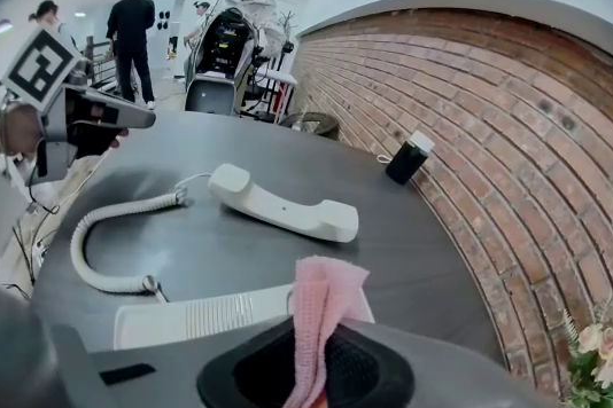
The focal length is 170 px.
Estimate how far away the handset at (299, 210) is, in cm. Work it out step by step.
True size ≈ 19.4 cm
Edge pixels: (209, 179), (357, 231)
Size in pixels = √((357 - 209)² + (231 - 179)²) = 157 px
Distance = focal length · true size / size in pixels = 170 · 19.4 / 157 = 21.0 cm
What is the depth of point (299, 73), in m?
2.199
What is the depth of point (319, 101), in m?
1.369
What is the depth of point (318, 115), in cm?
112.7
